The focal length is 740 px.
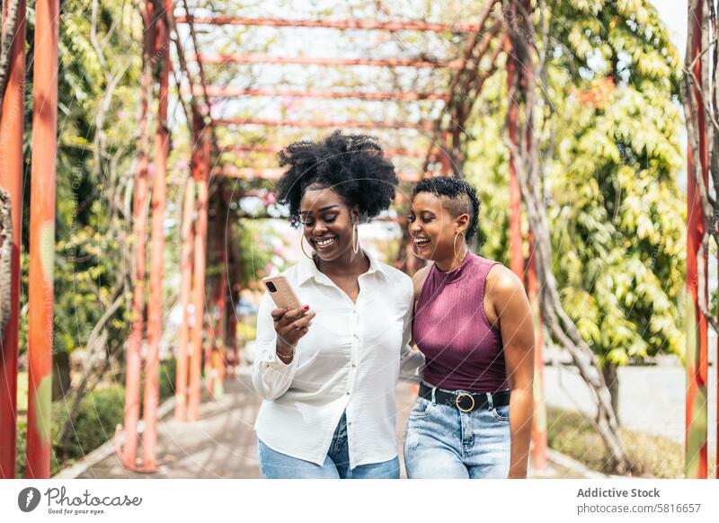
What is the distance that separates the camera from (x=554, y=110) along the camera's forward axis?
3430 mm

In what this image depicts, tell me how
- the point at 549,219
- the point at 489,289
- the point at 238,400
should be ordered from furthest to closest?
the point at 238,400 > the point at 549,219 > the point at 489,289

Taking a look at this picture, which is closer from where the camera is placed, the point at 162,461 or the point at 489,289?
the point at 489,289

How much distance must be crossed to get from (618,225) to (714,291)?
485 mm

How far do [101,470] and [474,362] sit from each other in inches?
111

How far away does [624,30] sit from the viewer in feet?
9.04

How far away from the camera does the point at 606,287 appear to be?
3619mm

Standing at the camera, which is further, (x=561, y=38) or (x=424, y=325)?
(x=561, y=38)

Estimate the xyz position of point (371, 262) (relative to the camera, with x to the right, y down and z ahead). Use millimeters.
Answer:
(33, 4, 2002)

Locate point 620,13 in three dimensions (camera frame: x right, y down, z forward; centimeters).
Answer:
(96, -91, 271)

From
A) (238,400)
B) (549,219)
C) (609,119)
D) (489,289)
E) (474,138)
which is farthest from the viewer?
(238,400)

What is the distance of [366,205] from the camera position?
6.76 feet

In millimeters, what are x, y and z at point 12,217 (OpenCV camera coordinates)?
(-1046, -134, 2232)

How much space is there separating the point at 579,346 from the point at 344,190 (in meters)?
2.02

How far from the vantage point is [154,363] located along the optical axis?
140 inches

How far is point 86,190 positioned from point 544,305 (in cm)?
319

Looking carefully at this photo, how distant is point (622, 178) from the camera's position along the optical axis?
3078 millimetres

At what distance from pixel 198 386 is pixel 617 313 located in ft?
10.3

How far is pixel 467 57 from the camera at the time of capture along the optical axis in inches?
133

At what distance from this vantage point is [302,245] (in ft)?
6.81

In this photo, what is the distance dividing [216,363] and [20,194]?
4918mm

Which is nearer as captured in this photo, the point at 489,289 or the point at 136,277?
the point at 489,289

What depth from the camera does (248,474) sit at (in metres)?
4.31
